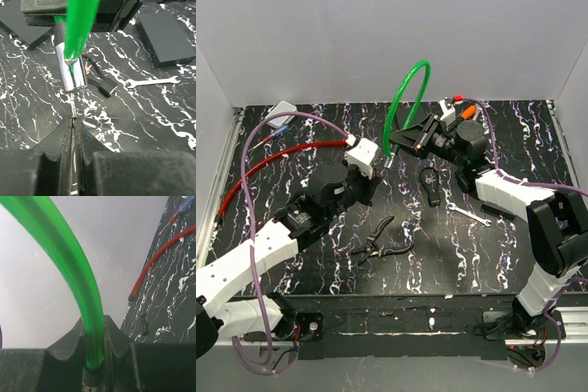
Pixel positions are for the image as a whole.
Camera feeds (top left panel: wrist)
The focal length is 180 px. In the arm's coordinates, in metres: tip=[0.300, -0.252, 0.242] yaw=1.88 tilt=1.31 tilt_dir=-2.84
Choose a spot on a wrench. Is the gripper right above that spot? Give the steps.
Wrench: pixel (152, 82)
Spot straight below the gripper: (72, 155)
Error right in the image ≈ 0.194 m
Error up in the image ≈ 0.170 m
Image right, in the arm's axes = (cos(yaw), sin(yaw)) = (cos(1.88), sin(1.88)) = (-0.304, 0.953)
Image up, in the arm's axes = (-sin(yaw), cos(yaw)) = (-0.953, -0.304)
Move = error right · image right + error up · image up = 0.194 · (-0.304, 0.953) + 0.170 · (-0.953, -0.304) = (-0.221, 0.133) m
Target = tip + move = (0.300, -0.252) + (-0.221, 0.133) = (0.079, -0.119) m
Distance to move = √((-0.221)² + 0.133²) = 0.258 m
Lined up (within 0.02 m)? 0.258 ≥ 0.02, so no
